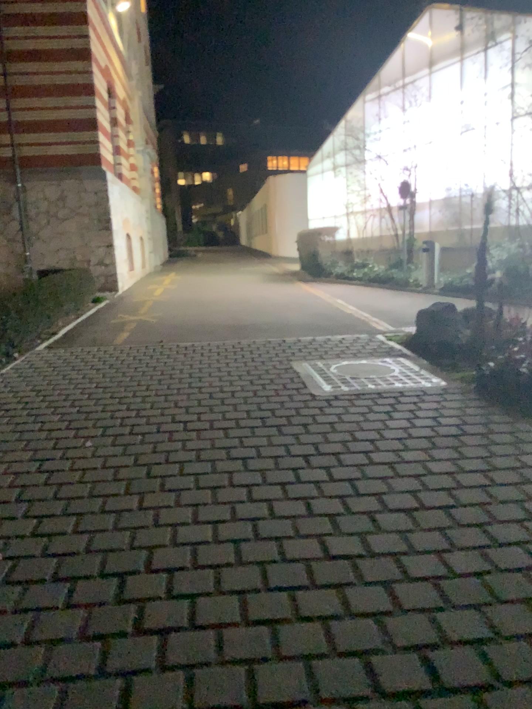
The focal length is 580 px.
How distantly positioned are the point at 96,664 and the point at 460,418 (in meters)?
3.22

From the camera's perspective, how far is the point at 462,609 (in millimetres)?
2219

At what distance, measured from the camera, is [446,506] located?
302 centimetres

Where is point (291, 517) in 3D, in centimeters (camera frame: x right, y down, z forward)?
(13, 87, 296)

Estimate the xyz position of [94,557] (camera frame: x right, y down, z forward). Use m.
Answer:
(-0.77, 0.95, 2.63)

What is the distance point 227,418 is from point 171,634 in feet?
8.09

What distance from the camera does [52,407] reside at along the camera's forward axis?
16.1ft

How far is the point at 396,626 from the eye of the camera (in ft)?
6.99

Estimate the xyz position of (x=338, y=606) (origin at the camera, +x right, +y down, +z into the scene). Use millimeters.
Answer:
(284, 1007, 2250)

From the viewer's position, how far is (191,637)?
6.85 ft

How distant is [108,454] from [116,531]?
1.07 metres

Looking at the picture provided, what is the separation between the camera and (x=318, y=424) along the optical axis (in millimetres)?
4352

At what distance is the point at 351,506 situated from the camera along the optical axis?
10.0 ft

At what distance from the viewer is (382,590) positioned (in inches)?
92.4

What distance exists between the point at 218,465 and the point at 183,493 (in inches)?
16.7

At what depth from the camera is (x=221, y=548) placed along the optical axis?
2.68m

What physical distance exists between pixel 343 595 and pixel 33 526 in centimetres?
161
